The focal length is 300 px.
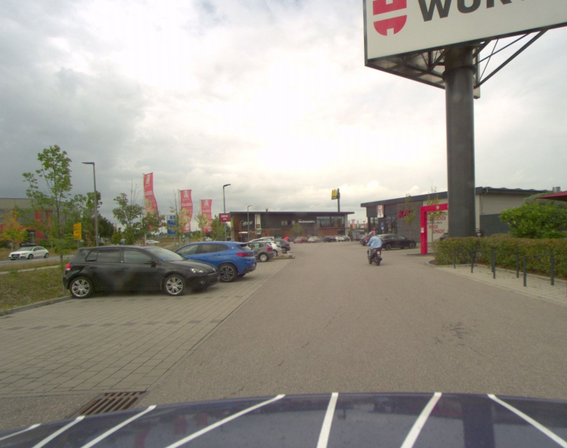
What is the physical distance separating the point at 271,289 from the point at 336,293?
2407 mm

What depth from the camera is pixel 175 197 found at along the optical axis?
27609mm

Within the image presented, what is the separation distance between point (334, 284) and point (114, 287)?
6.38 meters

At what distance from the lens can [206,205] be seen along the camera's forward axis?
38395mm

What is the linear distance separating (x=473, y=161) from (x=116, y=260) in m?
14.0

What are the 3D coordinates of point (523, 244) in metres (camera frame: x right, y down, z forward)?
(7.78, 0.65, 8.67)

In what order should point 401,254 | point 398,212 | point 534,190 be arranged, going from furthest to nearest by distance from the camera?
point 398,212, point 534,190, point 401,254

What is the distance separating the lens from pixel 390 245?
2726 cm

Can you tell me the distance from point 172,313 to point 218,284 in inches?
104

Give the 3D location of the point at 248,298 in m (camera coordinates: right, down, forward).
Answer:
(-0.92, 2.15, 8.97)

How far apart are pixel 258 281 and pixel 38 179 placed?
10.2 m

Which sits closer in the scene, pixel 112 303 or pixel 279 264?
pixel 112 303

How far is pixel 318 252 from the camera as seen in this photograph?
97.9 ft

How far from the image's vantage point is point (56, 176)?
14951 millimetres

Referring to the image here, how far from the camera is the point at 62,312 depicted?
843 centimetres

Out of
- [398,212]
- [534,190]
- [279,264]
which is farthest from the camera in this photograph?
[398,212]

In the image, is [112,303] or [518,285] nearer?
[518,285]

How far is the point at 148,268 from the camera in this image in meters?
9.13

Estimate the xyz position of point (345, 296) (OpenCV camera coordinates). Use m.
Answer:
(1.71, 1.97, 7.99)

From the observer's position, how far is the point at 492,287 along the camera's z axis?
7.42m

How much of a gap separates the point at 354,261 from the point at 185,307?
12.0 m

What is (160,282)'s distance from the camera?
9121 mm
